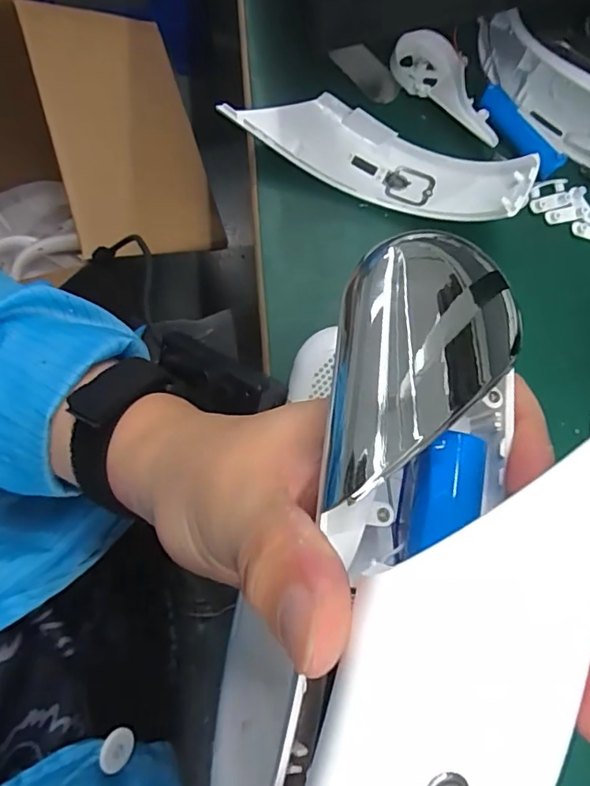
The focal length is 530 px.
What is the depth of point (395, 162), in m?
0.30
